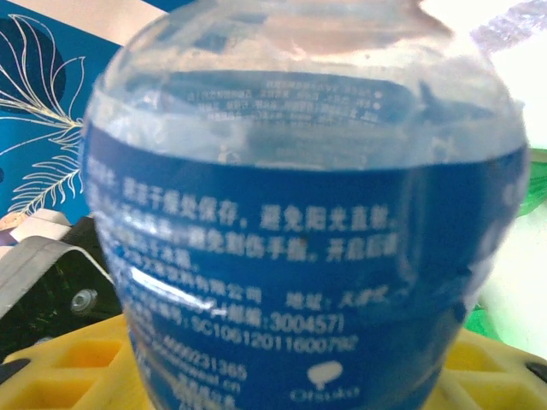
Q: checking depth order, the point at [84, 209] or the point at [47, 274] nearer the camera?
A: the point at [47, 274]
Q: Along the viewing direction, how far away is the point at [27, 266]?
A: ~11.1 cm
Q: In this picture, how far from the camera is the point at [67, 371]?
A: ~6.0 cm
